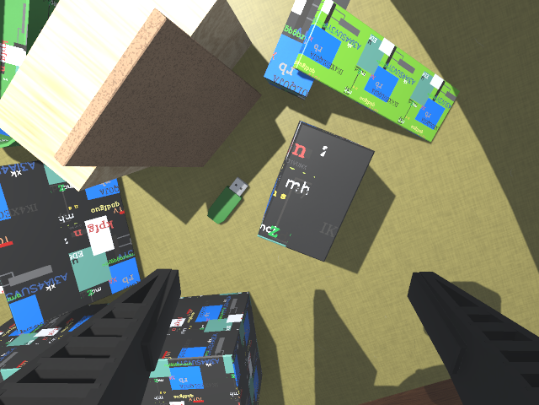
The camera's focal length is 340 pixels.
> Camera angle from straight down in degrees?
15
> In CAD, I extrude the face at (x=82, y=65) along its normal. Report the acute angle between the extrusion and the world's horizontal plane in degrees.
90
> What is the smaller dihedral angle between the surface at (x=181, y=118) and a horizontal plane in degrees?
78
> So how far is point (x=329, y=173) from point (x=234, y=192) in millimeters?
128
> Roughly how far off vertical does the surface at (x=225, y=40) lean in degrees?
0
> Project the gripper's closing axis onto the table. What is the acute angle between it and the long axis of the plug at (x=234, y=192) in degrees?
53
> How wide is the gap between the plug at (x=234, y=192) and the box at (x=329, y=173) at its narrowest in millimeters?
21
